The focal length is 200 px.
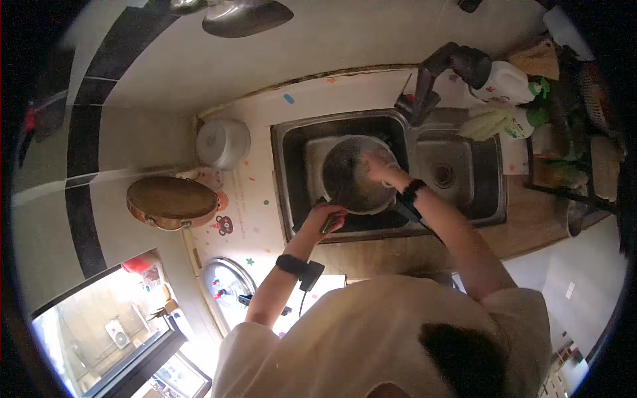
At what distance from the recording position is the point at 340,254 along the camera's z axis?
566 millimetres

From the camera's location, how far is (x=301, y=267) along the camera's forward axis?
42.5cm

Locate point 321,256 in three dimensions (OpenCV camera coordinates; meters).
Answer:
(-0.002, 0.141, 0.582)

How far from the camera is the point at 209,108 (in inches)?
20.87

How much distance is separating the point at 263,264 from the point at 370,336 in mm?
495

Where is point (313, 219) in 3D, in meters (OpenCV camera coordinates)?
(-0.021, 0.026, 0.478)

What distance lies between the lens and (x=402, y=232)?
528mm

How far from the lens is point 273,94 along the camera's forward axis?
0.516 m

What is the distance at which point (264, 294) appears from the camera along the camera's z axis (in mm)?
369

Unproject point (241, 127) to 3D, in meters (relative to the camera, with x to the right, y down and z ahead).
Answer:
(-0.242, -0.241, 0.540)

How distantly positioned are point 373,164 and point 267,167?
301mm

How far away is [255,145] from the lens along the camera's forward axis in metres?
0.564

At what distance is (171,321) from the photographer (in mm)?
584

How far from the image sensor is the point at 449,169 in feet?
2.235

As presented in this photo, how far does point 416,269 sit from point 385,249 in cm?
11.7

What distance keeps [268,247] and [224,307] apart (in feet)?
1.311
